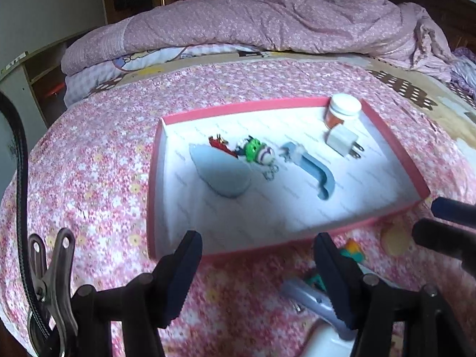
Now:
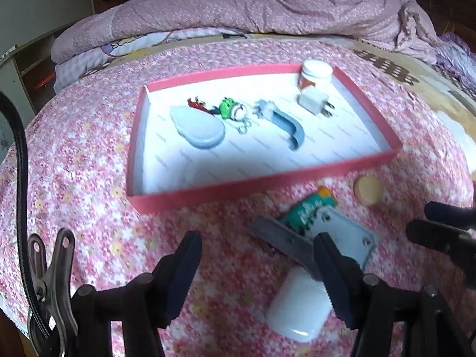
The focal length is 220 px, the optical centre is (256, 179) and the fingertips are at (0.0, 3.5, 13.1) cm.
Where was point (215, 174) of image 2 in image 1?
[241, 228]
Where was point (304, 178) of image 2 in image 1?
[334, 232]
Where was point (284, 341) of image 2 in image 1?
out of view
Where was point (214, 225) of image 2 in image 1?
[242, 282]
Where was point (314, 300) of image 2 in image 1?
[339, 354]
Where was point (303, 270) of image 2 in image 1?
[331, 328]
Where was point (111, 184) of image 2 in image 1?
[128, 230]
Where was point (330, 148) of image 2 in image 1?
[359, 196]
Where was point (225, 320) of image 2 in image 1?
out of view
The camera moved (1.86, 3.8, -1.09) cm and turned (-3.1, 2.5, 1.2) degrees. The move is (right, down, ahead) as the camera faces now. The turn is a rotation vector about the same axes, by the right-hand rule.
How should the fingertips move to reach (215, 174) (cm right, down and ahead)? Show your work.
Match in image 1: (241, 228)
Lens distortion: small
Corrected for the turn = (241, 228) rotated by (3.1, -2.5, -1.2) degrees = (232, 216)
Shift in y = 216 - 174 = 42 px
Pixels from centre = 216 - 179 = 37 px
Depth = (focal length * move down - pixels from centre * move ahead) / shift = (220 * 3.8 - 37 * (-1.09)) / 42 = (836 - (-40.33)) / 42 = 876.33 / 42 = 20.9 cm
Right of the camera = (x - centre x) * depth / focal length = (215 - 256) * 20.9 / 220 = -3.9 cm
Down from the camera = (y - centre y) * depth / focal length = (174 - 179) * 20.9 / 220 = -0.5 cm
From the fingertips = (right, down, depth) - fingertips = (-3.9, -0.5, 20.9) - (0.0, 3.5, 13.1) = (-3.9, -4.0, 7.8) cm
Between the fingers? no
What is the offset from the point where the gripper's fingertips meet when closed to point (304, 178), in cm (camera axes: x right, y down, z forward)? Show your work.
Match in image 1: (334, 232)
Lens distortion: too large to triangulate
Depth: about 19.5 cm
Right of the camera = (x - centre x) * depth / focal length = (304 - 256) * 19.5 / 220 = 4.3 cm
Down from the camera = (y - centre y) * depth / focal length = (178 - 179) * 19.5 / 220 = -0.1 cm
From the fingertips = (right, down, depth) - fingertips = (4.3, -0.1, 19.5) - (0.0, 3.5, 13.1) = (4.3, -3.6, 6.4) cm
Between the fingers? no
